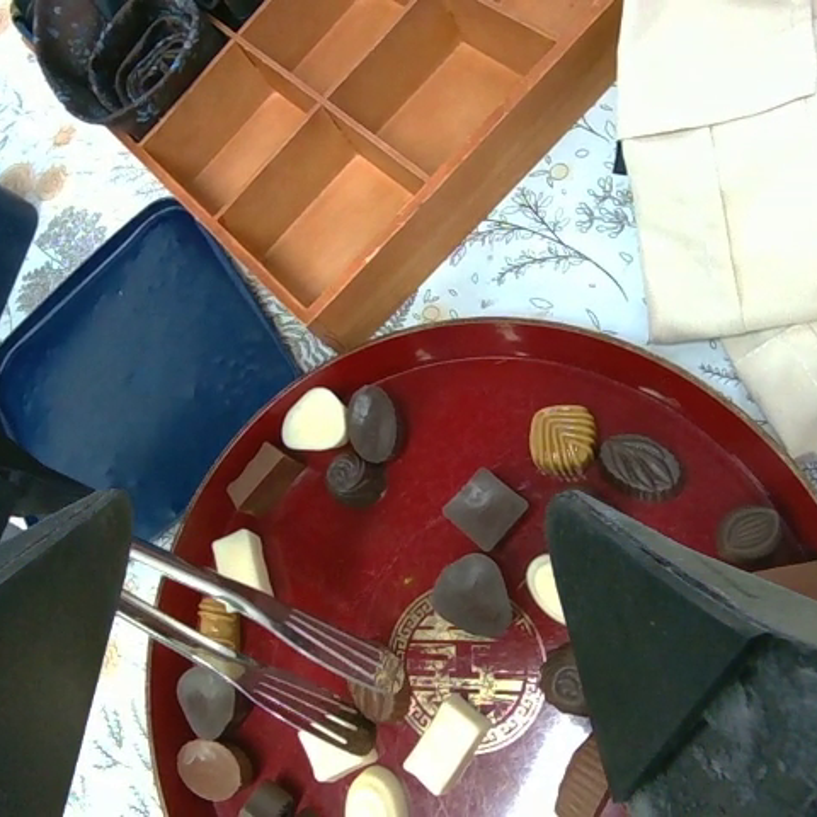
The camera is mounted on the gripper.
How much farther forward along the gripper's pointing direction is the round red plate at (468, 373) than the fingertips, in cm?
Approx. 15.7 centimeters.
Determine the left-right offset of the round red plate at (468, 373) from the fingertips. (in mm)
My estimate is 60 millimeters right.
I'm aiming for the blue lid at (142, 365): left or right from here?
Left.
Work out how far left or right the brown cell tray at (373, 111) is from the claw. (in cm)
I'd say 1.7 centimeters right.
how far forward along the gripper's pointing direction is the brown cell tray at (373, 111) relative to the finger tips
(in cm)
30.1 centimeters along the approach axis.
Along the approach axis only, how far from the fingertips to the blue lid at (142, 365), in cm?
22.5 centimeters more.
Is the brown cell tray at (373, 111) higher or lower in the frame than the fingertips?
In the frame, the brown cell tray at (373, 111) appears higher than the fingertips.
